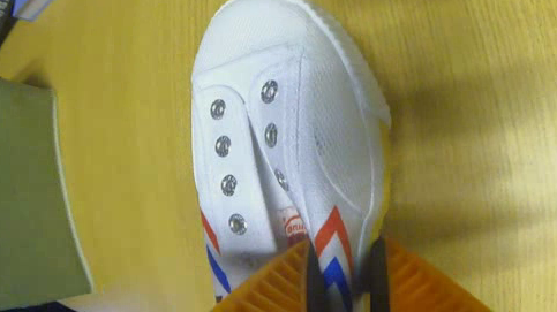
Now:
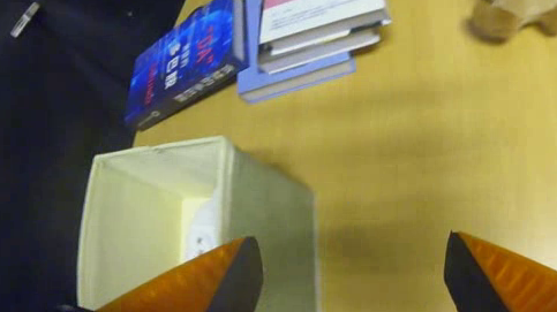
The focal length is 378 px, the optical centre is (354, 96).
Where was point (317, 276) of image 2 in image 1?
[62, 178]
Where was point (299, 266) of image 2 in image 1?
[36, 170]
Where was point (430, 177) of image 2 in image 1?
[124, 56]
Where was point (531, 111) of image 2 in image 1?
out of view
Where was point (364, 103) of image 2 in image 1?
out of view
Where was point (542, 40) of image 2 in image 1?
out of view
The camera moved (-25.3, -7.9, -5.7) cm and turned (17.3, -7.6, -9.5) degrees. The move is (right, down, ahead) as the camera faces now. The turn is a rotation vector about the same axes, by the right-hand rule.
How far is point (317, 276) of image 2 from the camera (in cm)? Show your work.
In image 1: (62, 178)
Lens distortion: too large to triangulate
Depth ≈ 37.8 cm
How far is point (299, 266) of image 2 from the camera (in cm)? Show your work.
In image 1: (36, 170)
Lens distortion: too large to triangulate
Depth ≈ 35.1 cm
